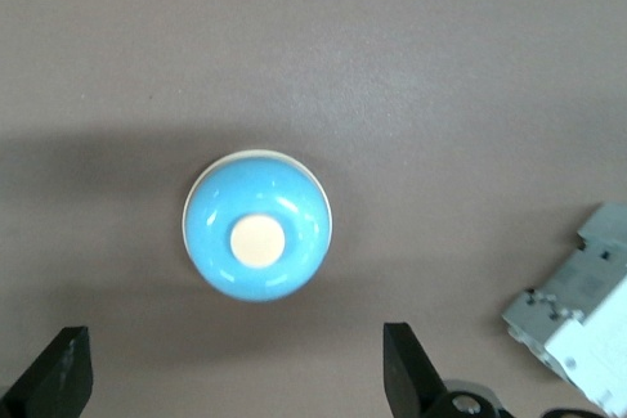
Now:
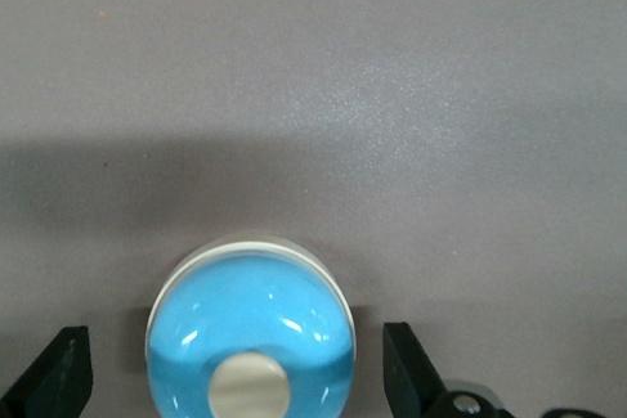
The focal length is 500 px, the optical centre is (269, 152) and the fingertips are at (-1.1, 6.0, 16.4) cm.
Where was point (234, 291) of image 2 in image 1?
[245, 177]
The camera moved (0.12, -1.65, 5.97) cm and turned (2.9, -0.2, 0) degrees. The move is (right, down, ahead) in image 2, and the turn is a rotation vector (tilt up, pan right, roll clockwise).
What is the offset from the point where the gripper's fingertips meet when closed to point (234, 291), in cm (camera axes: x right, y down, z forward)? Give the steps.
Match in image 1: (245, 177)
Lens distortion: small
Without the rotation = (245, 177) rotated by (-2.9, 0.2, 0) degrees = (247, 202)
Parallax in y = 202 - 291 = -89 px
Pixels from centre = 202 - 152 = 50 px
Depth = (focal length * move down - pixels from centre * move ahead) / parallax = (500 * (-1.65) - 50 * 5.97) / (-89) = (-825 - 298.5) / (-89) = -1123.5 / (-89) = 12.6 cm
Right of the camera = (x - centre x) * depth / focal length = (234 - 269) * 12.6 / 500 = -0.9 cm
Down from the camera = (y - centre y) * depth / focal length = (291 - 152) * 12.6 / 500 = 3.5 cm
From the fingertips = (right, down, depth) - fingertips = (-0.9, 3.5, 12.6) - (-1.1, 6.0, 16.4) = (0.2, -2.5, -3.8) cm
Between the fingers? no
